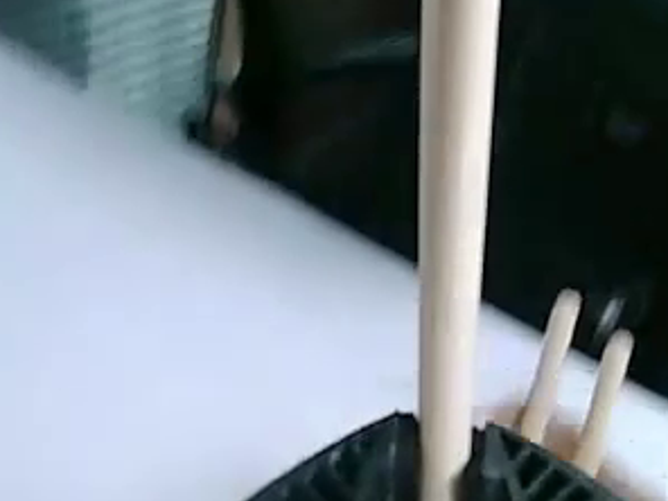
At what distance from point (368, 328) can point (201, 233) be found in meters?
0.106

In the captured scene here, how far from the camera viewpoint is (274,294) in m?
0.526

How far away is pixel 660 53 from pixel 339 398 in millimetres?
241

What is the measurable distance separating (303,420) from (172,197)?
17.3cm

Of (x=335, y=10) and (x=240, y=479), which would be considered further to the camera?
(x=335, y=10)

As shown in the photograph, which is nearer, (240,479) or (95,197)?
(240,479)

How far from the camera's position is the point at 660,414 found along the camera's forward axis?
491 mm

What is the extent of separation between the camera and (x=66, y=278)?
20.17 inches

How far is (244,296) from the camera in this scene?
0.521 meters

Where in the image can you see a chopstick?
(461,95)

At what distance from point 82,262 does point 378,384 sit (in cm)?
15.8

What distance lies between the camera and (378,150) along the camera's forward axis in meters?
0.715

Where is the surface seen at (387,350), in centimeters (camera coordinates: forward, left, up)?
(50.5, -2.6, -5.0)

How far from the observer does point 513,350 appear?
0.510m

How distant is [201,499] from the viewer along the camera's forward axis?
411 millimetres

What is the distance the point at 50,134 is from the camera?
1.985 ft

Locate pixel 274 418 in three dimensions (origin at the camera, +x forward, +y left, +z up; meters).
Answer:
(0.457, 0.026, -0.074)
